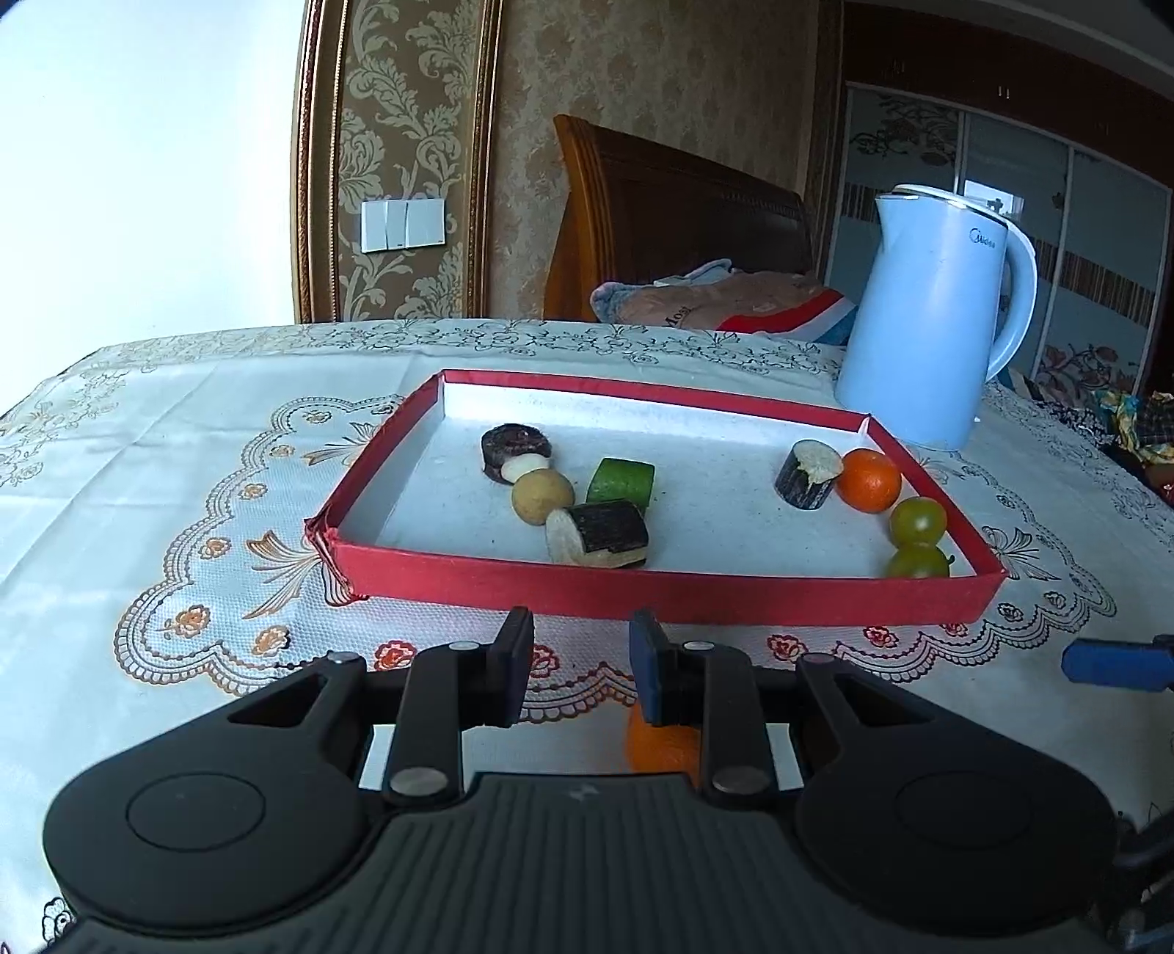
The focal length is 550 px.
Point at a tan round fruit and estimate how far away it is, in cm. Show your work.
Position in the image: (540, 492)
Edge pixels: (515, 512), (564, 477)
Size in the image = √((564 − 515)² + (512 − 477)²) = 60 px
Actual size ≈ 3.0 cm
Depth = focal length × actual size / size in the image = 550 × 3.0 / 60 = 27.5 cm
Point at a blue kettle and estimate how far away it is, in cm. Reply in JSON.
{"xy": [923, 349], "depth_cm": 40.9}
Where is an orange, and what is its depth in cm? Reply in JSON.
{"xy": [870, 481], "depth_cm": 30.5}
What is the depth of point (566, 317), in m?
1.268
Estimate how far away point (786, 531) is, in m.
0.291
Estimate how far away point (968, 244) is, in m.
0.353
